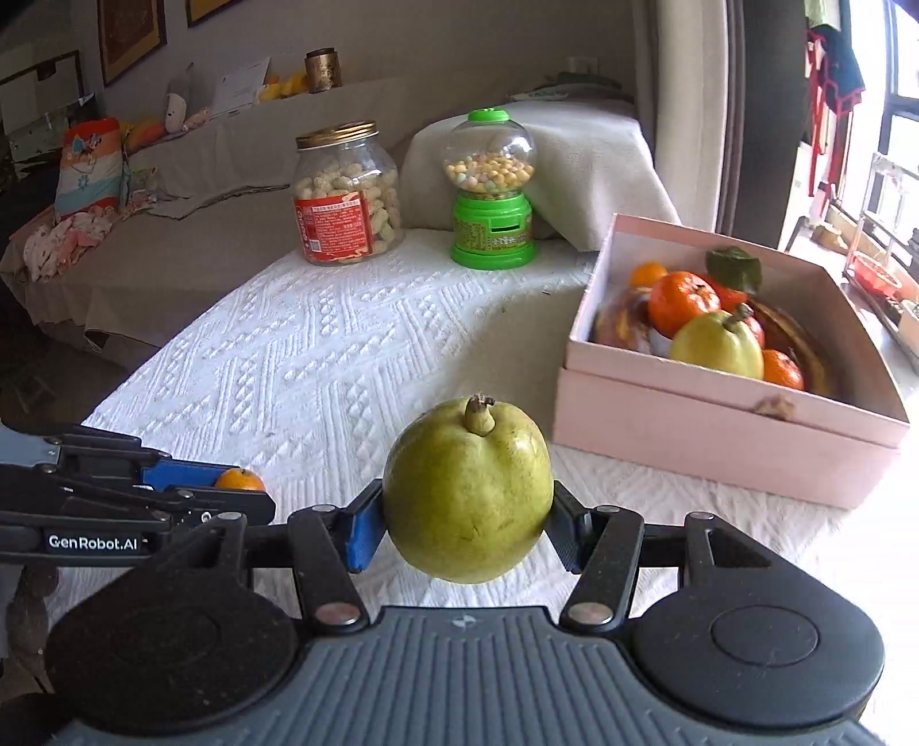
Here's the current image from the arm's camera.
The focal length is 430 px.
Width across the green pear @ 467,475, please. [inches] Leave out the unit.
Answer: 1.8
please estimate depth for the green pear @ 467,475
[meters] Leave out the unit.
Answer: 0.102
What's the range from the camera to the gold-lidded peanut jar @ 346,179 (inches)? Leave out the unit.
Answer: 14.9
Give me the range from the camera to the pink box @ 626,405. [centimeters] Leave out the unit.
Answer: 19.2
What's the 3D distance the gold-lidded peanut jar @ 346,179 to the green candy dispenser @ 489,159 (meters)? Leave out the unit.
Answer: 0.144
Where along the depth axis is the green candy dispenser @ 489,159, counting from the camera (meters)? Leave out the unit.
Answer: 0.340
